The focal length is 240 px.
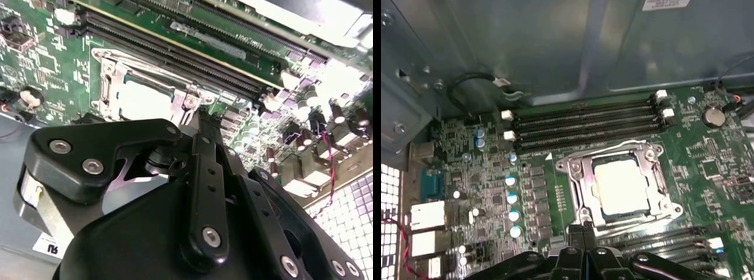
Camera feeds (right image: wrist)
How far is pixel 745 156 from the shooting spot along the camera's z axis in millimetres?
229

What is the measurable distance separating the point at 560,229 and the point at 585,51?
14.2 centimetres

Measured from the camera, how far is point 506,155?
0.704 feet

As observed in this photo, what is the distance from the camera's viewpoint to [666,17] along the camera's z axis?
6.20 inches

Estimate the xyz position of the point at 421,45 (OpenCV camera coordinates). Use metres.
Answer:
(-0.087, -0.057, 0.141)

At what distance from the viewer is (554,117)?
22.7 cm

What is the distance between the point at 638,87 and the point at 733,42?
0.085m

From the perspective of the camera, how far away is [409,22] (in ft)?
0.415

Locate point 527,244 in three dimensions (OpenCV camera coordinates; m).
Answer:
(-0.032, 0.084, 0.191)

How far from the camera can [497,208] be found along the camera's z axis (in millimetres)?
199

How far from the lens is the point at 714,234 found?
19.8 centimetres

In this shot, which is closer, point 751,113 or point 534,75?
point 534,75

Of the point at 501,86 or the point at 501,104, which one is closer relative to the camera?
the point at 501,86

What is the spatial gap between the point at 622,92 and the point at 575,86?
2.03 inches

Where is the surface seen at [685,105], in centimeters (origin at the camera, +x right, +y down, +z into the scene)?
(12.2, -3.6, 24.5)

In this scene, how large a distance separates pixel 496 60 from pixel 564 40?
51 millimetres

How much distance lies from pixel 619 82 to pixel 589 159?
0.256ft

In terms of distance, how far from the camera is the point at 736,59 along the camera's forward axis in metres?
0.223

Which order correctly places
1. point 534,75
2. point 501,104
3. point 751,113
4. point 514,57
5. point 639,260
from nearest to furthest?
point 639,260 → point 514,57 → point 534,75 → point 501,104 → point 751,113

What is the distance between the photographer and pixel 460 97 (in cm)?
19.5

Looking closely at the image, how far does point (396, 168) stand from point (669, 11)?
8.36 inches

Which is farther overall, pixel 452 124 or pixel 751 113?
pixel 751 113

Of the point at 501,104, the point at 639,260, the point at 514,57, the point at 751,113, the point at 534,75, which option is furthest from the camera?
the point at 751,113
